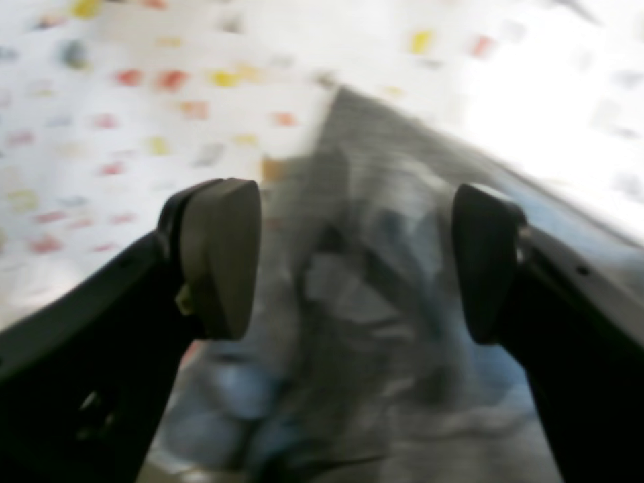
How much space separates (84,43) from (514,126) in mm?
205

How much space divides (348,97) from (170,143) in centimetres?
9.2

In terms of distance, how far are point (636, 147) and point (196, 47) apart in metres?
0.196

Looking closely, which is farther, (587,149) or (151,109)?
(151,109)

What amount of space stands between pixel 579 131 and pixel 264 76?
13.8cm

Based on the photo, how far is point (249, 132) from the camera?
0.178m

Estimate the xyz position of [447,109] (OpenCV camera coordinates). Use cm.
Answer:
(5.4, -5.7, 15.4)

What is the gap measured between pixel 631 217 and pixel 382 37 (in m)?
0.132

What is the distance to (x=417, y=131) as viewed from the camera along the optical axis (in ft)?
0.519

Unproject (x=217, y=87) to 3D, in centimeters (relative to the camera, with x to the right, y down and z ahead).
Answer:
(-4.8, -7.2, 17.6)

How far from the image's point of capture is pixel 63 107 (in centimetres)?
19.8

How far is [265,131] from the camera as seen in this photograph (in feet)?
0.579

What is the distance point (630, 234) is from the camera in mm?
148

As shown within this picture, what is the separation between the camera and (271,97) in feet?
0.563

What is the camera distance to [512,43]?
0.467 feet

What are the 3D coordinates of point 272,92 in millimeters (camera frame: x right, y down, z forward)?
(-22, -68, 171)

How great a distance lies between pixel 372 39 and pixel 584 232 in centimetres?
12.4

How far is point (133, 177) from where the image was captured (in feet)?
0.652

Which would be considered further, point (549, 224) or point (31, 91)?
point (31, 91)

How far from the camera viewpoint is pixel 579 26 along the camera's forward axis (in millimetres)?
135
